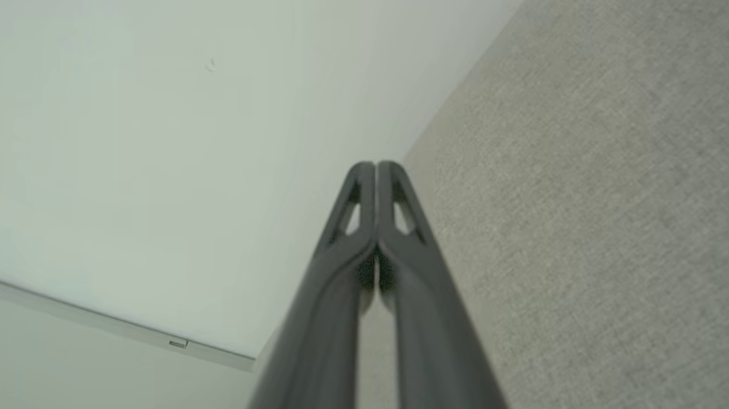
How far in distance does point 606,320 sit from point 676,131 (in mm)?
83

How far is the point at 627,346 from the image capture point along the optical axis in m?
0.179

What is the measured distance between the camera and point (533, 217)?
0.814ft

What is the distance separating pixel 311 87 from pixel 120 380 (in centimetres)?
76.9

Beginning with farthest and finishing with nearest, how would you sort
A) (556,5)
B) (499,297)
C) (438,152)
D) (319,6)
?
(319,6) > (438,152) > (556,5) > (499,297)

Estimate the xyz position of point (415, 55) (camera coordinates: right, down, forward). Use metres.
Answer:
(0.069, -0.204, 0.613)

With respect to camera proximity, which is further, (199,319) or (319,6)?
(199,319)

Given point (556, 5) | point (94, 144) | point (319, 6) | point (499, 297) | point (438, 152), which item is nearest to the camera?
point (499, 297)

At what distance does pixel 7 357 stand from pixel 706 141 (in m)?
1.155

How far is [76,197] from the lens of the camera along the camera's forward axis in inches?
31.25

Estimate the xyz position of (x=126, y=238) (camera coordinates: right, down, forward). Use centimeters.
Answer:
(-43.5, 6.0, 85.6)

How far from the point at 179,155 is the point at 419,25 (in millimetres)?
426

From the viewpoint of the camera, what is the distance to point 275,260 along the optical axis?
0.888 m

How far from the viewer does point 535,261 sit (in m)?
0.236

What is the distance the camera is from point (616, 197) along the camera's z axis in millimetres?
203

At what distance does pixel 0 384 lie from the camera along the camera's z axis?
873 mm

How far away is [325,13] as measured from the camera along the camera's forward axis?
57.8cm

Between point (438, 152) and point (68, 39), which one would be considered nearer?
point (438, 152)

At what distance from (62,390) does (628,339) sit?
41.96 inches

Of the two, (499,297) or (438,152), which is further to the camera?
(438,152)

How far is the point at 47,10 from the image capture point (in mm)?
586

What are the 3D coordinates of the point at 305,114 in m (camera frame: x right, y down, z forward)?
(-0.088, -0.134, 0.678)

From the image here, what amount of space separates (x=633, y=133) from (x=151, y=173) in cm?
72.8
